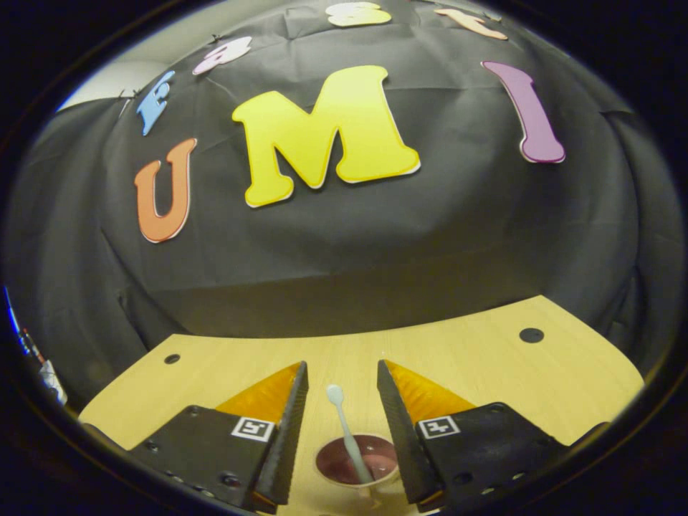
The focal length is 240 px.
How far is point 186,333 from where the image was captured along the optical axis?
1.899 feet

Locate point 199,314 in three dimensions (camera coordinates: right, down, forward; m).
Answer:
(-0.405, 0.176, 0.531)

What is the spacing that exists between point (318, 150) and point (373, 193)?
0.146 m

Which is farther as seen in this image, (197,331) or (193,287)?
(197,331)

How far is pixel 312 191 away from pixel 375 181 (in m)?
0.123

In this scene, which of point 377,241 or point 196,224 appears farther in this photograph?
point 196,224

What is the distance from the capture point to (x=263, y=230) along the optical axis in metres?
0.455

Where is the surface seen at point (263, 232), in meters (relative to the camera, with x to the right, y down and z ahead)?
(-0.168, -0.061, 0.455)

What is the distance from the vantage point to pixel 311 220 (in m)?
0.433

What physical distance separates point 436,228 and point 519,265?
0.735ft

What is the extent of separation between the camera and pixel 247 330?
0.525 meters

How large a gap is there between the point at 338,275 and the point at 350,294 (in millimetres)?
52

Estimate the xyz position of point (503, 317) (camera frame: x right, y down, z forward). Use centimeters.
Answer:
(35.0, 14.5, 39.6)

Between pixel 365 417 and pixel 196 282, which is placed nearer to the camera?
pixel 365 417

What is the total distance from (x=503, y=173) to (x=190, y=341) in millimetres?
927

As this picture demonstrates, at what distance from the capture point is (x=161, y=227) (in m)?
0.497

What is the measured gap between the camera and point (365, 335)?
0.480 m

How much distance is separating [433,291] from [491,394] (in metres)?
0.262

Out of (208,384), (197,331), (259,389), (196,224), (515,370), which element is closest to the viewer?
(259,389)

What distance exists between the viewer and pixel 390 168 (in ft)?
1.249

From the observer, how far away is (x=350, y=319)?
0.479 meters

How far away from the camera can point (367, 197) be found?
0.405 metres

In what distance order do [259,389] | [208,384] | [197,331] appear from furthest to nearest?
[197,331] > [208,384] > [259,389]
